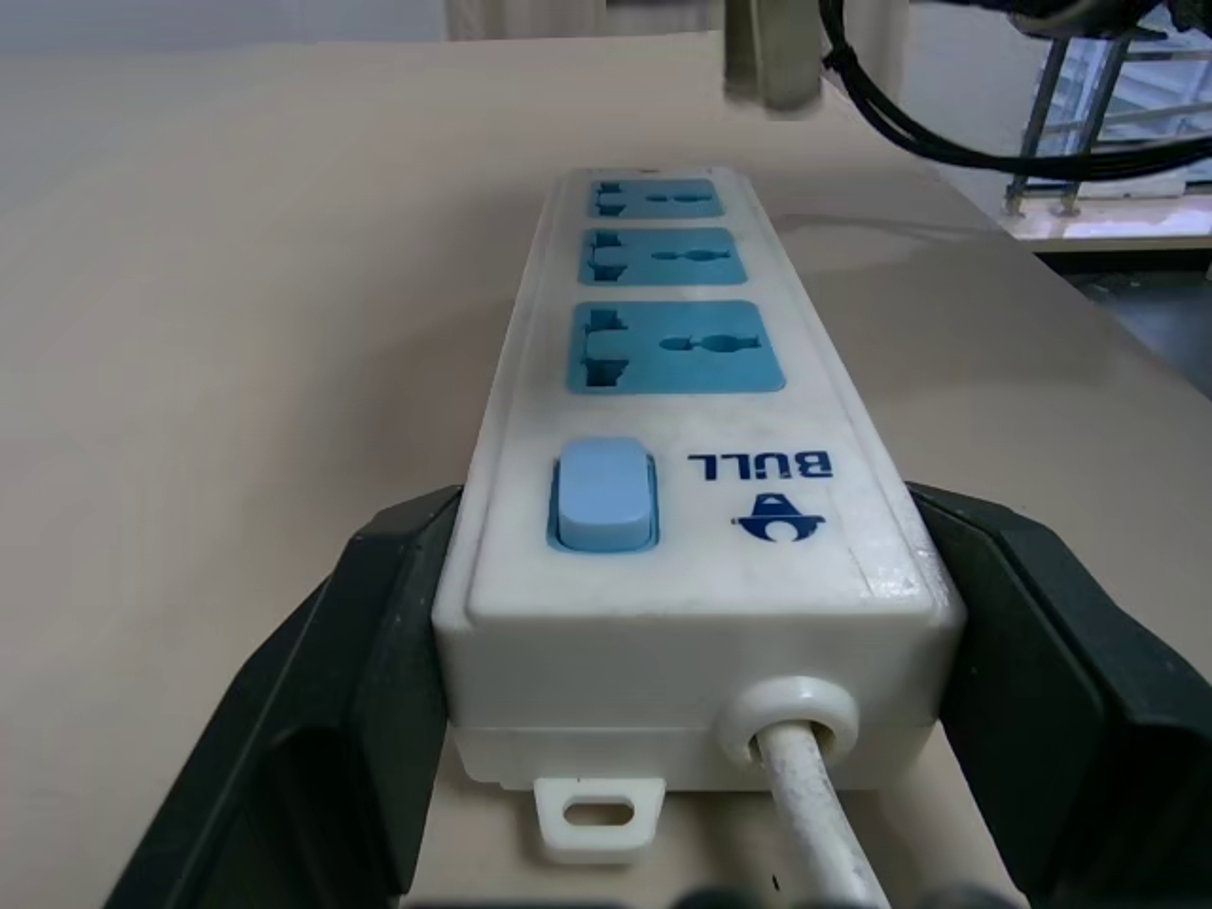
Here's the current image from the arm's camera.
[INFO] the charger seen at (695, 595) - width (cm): 6
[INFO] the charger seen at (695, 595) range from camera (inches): 3
